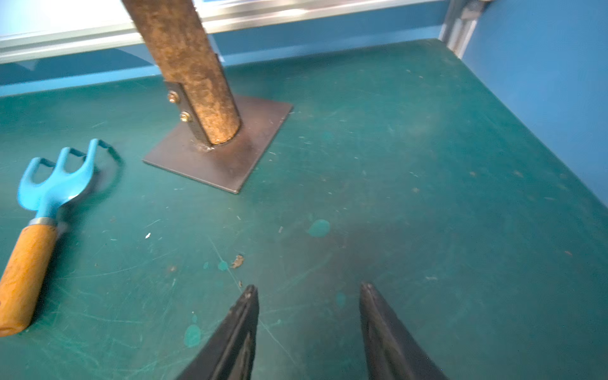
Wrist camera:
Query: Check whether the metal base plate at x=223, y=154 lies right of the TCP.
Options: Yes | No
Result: No
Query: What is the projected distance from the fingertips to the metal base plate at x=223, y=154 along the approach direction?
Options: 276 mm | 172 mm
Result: 172 mm
